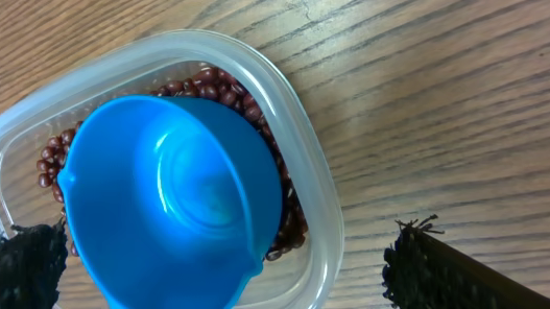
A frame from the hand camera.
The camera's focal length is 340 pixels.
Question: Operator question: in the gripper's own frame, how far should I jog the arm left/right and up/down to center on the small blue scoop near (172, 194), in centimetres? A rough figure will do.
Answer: 3 centimetres left, then 3 centimetres down

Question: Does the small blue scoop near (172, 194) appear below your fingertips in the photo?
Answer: No

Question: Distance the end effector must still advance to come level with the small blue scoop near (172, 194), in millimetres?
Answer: Approximately 64 millimetres

